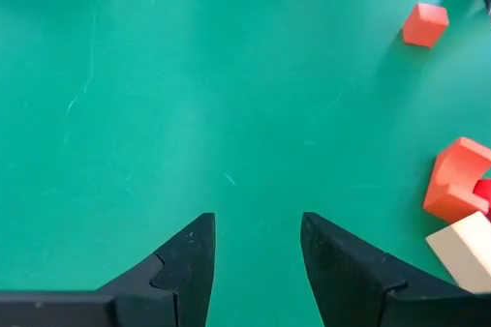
1. How far must you still advance to be level with the cube seen at (x=425, y=25) in centimetres?
26.5 cm.
2. how much do we translate the arm in the plane at right angles to the fingers to target the cube seen at (x=425, y=25)
(in centimetres)
Right by 19.5 cm, then up by 9.4 cm.
